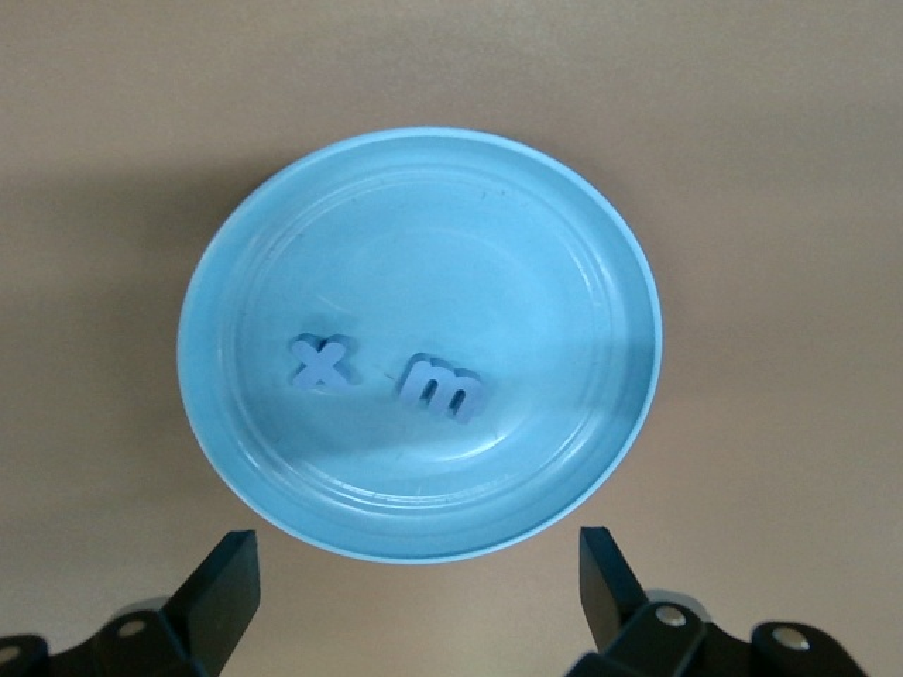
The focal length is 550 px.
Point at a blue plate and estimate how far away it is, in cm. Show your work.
Location: (421, 325)
Edges: (178, 345), (661, 345)
Span in pixels = 661 - 178 = 483 px
True span: about 19.3 cm
Depth = focal length * true span / span in pixels = 550 * 19.3 / 483 = 22.0 cm
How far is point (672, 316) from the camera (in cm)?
25.3
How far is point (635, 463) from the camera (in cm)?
28.4
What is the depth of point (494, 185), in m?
0.211
